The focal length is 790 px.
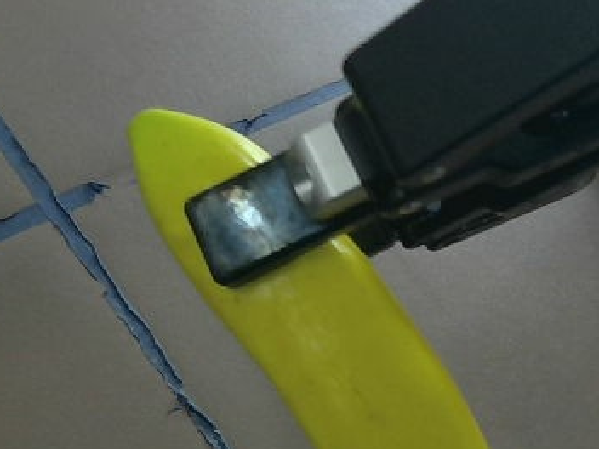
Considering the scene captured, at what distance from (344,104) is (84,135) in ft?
0.896

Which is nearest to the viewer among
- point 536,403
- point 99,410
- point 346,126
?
point 346,126

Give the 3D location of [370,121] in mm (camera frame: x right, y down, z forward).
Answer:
(13, -20, 150)

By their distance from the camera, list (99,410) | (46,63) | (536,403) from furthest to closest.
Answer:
(536,403) > (46,63) > (99,410)

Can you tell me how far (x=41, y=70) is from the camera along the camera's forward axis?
0.415 m

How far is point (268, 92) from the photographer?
47.6cm

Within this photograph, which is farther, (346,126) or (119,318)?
(119,318)

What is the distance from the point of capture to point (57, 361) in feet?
1.145

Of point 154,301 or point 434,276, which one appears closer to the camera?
point 154,301

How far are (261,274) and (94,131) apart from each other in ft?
0.848

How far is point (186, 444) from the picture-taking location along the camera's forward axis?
14.00 inches

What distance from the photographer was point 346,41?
1.734ft

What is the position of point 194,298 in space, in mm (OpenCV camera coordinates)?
(-50, 36, 391)

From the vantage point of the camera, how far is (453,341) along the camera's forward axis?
0.449 m

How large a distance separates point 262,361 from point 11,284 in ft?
0.690

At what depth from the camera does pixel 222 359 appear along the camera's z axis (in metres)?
0.382

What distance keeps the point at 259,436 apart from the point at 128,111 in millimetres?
181

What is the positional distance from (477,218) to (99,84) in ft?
0.930

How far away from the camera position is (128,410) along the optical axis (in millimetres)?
352

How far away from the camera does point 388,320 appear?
0.176m

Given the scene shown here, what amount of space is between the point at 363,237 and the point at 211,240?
0.036 meters

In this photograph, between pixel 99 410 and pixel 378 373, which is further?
pixel 99 410

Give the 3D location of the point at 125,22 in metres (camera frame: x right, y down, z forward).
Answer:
(-0.096, -0.112, 0.453)
